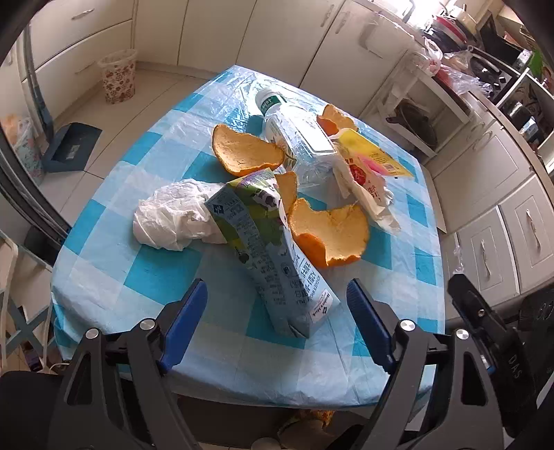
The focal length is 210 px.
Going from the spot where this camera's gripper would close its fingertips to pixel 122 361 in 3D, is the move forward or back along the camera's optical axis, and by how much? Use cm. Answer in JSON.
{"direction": "back", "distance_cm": 7.6}

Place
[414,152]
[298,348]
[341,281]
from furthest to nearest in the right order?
[414,152] → [341,281] → [298,348]

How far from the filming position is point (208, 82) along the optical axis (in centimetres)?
29.6

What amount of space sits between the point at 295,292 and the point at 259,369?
0.252ft

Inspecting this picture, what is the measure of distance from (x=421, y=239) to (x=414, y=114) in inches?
33.86

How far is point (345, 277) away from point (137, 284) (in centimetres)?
20.1

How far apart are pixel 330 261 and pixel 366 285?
0.077 metres

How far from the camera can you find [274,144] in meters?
0.239

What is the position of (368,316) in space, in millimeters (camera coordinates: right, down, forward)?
(42, 41, 84)

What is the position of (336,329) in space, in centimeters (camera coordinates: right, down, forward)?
(5.9, 10.0, 18.5)

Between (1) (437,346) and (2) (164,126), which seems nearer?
(1) (437,346)

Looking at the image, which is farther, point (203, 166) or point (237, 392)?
point (203, 166)

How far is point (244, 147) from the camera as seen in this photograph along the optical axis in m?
0.237

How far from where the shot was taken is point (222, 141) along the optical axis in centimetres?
22.1

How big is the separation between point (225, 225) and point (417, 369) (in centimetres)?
14.3

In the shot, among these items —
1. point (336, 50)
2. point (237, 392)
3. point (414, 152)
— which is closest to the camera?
point (237, 392)

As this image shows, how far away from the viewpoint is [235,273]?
0.591 ft

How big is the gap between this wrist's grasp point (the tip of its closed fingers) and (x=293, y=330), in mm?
55

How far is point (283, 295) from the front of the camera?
149 mm

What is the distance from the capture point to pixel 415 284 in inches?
9.71

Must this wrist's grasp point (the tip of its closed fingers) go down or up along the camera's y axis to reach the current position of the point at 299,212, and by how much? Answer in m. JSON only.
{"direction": "up", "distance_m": 0.047}

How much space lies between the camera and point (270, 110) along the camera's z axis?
0.238 m

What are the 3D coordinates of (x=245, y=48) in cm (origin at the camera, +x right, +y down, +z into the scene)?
(-15.1, -89.2, 79.1)

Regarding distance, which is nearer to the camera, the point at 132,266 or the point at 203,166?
the point at 132,266

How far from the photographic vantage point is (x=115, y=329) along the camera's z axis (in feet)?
0.391

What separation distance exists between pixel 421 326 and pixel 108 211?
1.282 ft

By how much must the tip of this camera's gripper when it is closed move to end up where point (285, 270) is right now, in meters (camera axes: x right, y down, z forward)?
(0.007, -0.005, 0.011)
